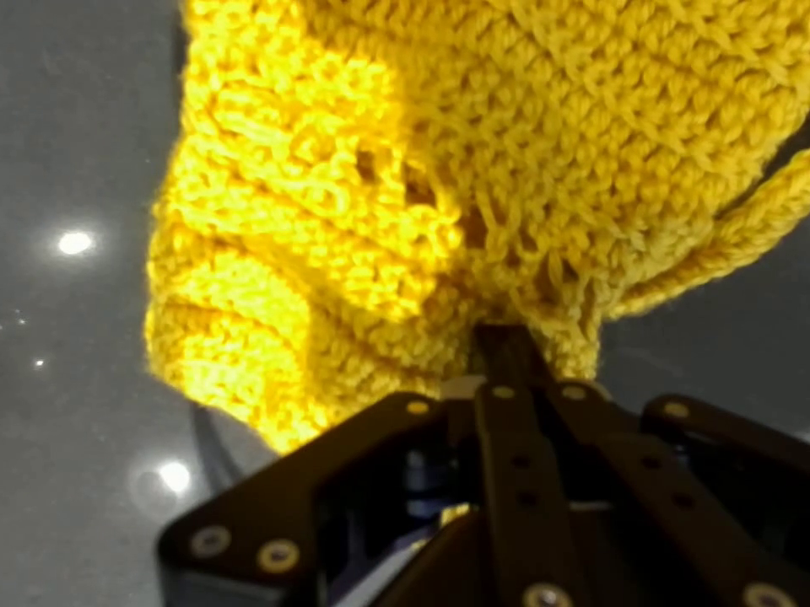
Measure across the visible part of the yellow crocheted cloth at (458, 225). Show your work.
Real size ≈ 17.2 cm
Opposite edges: (156, 225), (792, 225)
Size in the image = 792 - 156 = 636 px
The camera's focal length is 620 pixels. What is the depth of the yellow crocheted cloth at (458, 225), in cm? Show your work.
Depth = focal length · real size / size in the image = 620 · 17.2 / 636 = 16.8 cm
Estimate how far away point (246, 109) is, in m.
0.16
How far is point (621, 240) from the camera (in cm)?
15.2
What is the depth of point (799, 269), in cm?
17.1
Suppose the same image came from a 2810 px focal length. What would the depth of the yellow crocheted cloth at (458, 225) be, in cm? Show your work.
Depth = focal length · real size / size in the image = 2810 · 17.2 / 636 = 76.0 cm
